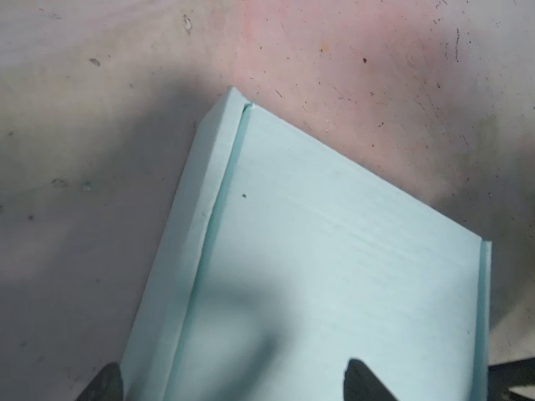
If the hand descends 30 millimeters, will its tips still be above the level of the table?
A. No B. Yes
B
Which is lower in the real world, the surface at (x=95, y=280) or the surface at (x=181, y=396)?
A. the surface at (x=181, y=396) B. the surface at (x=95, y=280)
B
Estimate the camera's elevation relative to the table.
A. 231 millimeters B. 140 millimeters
B
